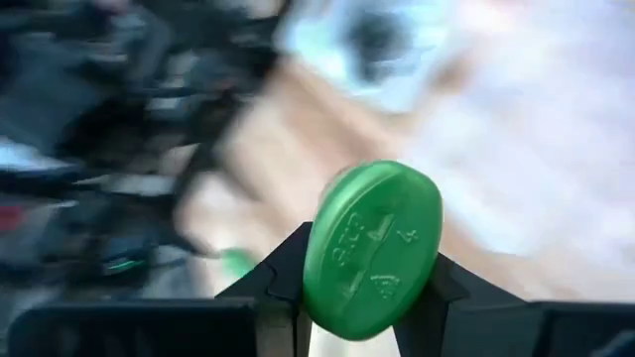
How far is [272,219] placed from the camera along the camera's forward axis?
49.8 cm

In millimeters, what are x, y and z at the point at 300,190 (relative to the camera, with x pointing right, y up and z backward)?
(-25, -15, -471)

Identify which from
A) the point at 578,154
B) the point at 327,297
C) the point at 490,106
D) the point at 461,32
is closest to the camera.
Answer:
the point at 327,297

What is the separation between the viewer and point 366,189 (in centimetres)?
6.6

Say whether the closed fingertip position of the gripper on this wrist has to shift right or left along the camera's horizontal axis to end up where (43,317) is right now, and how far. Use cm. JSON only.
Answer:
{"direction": "left", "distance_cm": 4.0}

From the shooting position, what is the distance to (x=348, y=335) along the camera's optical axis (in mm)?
67

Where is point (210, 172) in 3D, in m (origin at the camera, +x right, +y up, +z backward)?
(-0.217, 0.017, -0.654)

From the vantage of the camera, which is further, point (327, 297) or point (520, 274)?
point (520, 274)

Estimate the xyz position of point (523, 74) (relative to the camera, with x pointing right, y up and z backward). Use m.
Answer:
(0.198, 0.101, -0.304)

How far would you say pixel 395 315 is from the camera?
67mm

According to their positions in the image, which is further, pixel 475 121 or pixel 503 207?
pixel 475 121

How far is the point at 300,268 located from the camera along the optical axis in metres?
0.072

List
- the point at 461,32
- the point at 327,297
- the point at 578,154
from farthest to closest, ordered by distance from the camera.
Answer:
the point at 461,32
the point at 578,154
the point at 327,297

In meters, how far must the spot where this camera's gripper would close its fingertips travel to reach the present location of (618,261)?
0.253

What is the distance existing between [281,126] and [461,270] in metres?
0.483

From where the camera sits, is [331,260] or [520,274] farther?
[520,274]

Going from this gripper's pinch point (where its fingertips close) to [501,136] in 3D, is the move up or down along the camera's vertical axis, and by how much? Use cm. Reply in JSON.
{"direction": "up", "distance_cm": 6.1}

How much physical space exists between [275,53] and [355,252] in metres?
0.565

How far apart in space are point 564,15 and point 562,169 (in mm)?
145

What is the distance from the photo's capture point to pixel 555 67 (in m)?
0.288

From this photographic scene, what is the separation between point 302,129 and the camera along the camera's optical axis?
1.625ft

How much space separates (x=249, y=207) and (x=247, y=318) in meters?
0.521

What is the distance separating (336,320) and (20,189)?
0.661 meters

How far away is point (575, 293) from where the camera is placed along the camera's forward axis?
24.9cm

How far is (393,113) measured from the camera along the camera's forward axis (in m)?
0.392

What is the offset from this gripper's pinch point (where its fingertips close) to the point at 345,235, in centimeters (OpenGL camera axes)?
(-0.5, 0.7, 4.3)

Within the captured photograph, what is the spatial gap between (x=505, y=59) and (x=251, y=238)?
420 millimetres
